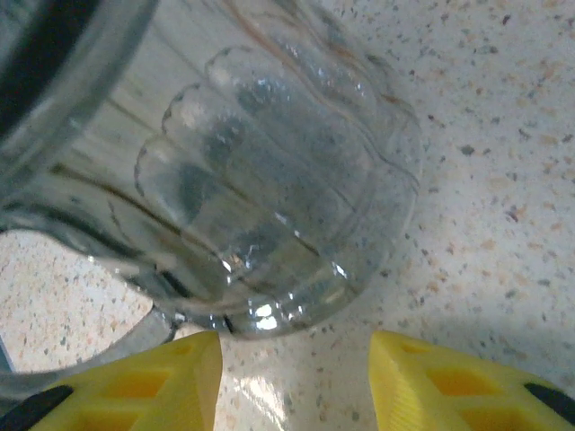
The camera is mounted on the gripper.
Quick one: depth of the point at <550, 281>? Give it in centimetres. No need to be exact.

around 9 centimetres

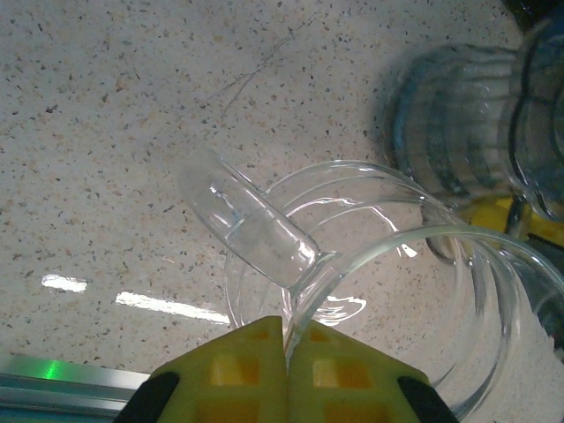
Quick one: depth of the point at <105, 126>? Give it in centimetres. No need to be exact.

around 18 centimetres

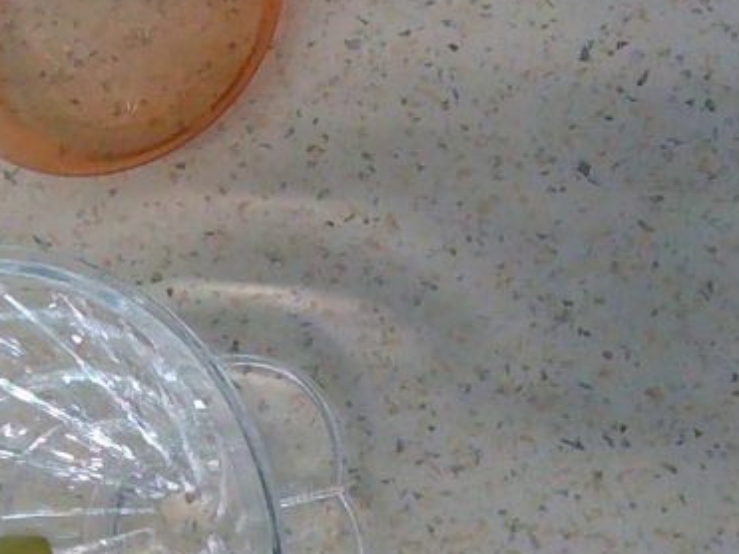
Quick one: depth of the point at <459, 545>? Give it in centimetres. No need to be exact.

around 18 centimetres

